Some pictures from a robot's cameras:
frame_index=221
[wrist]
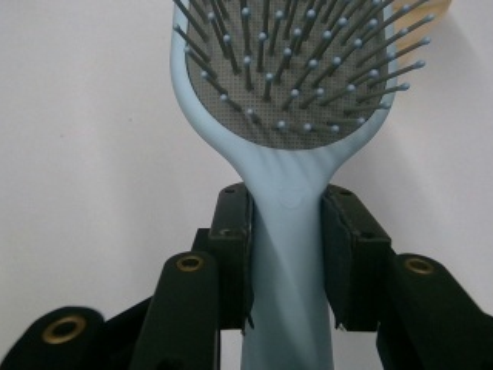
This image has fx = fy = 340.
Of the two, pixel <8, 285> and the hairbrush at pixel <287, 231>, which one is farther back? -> pixel <8, 285>
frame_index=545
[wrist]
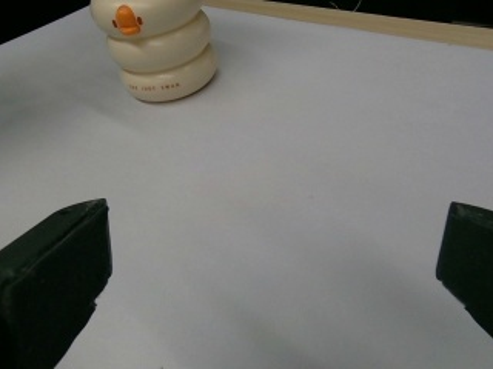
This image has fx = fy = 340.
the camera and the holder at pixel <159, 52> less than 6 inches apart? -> nope
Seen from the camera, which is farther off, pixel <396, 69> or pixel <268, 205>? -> pixel <396, 69>
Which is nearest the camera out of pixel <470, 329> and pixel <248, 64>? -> pixel <470, 329>
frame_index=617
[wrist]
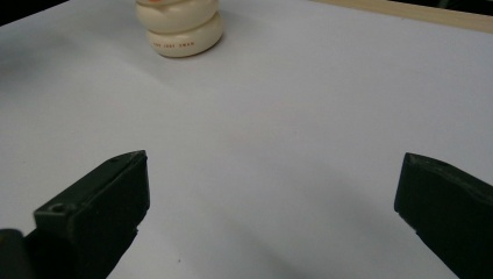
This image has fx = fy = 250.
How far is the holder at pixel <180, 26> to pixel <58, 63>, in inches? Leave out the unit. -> 8.1
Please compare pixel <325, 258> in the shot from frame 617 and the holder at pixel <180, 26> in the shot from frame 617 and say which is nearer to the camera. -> pixel <325, 258> in the shot from frame 617
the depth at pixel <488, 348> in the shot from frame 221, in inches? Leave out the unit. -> 1.8
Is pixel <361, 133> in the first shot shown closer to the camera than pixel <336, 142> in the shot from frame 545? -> yep
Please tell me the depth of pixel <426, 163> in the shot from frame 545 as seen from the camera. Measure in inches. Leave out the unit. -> 9.2
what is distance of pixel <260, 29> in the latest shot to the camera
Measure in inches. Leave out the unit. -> 13.8
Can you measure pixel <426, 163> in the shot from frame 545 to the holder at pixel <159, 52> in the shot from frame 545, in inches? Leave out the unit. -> 9.3
